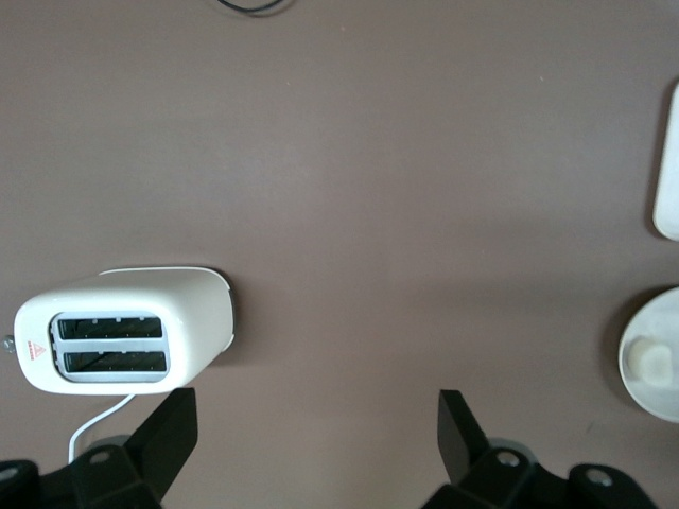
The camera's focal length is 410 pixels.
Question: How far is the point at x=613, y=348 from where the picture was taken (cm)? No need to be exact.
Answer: About 59 centimeters.

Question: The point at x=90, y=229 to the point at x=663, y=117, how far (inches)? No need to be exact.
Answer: 32 inches or so.

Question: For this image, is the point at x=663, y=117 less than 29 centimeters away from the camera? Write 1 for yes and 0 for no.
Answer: 0

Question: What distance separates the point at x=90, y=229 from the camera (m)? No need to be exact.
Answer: That's 0.62 meters.

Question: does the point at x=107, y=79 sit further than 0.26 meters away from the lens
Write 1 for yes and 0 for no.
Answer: 1

